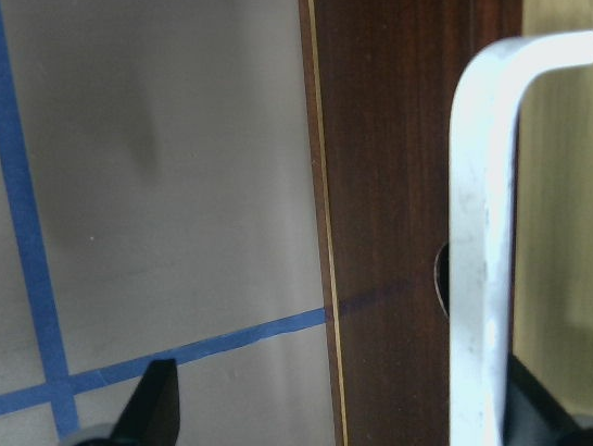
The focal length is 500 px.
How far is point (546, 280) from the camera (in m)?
0.137
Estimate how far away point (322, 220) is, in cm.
27.1
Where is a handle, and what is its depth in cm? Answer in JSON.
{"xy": [494, 82], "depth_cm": 10.7}
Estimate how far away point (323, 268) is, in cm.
28.1
